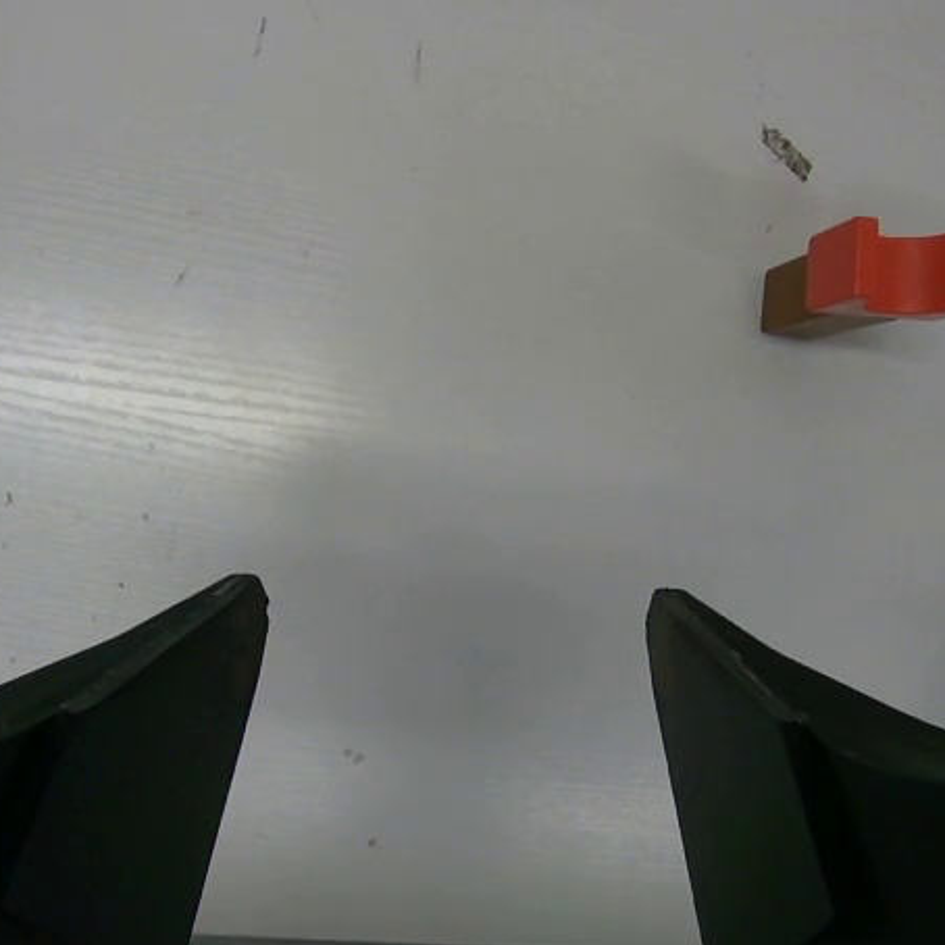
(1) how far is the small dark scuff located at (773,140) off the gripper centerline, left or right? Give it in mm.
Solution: Roughly 138 millimeters right.
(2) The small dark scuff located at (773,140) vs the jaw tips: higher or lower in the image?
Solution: In the image, the small dark scuff located at (773,140) appears higher than the jaw tips.
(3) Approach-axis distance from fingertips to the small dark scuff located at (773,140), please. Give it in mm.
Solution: Something like 291 millimeters.
